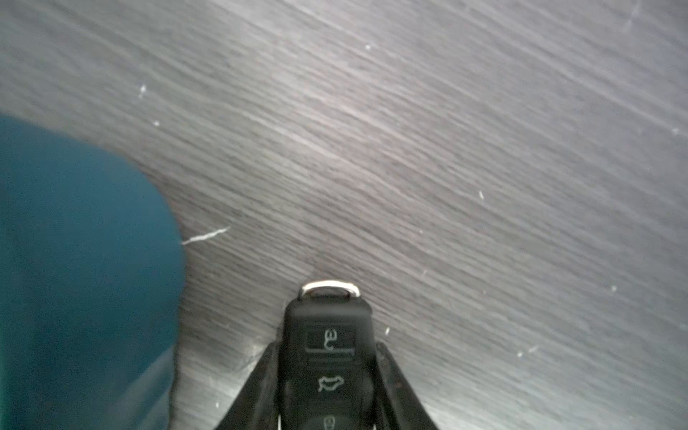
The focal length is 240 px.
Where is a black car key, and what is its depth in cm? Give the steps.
Pixel: (328, 341)
Endpoints: (279, 355), (375, 355)
Size in pixels = 375 - 279 = 96 px
Physical size ~ 3.1 cm
Depth = focal length * physical size / size in pixels = 240 * 3.1 / 96 = 7.8 cm
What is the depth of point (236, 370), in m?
0.096
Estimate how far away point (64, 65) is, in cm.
9.2
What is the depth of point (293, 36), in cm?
9.1
